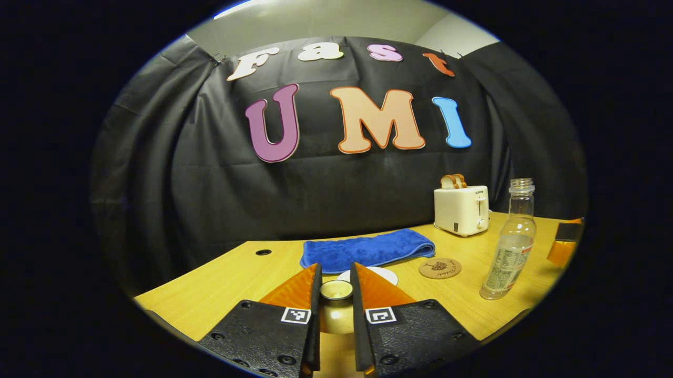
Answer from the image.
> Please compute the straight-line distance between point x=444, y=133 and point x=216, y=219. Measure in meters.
1.006
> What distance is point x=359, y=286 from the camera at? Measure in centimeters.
10.2
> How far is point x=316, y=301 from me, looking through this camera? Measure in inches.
3.3
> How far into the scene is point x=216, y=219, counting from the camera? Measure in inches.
21.3
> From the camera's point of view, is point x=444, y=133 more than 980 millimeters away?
no
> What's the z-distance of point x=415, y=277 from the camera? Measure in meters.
0.250
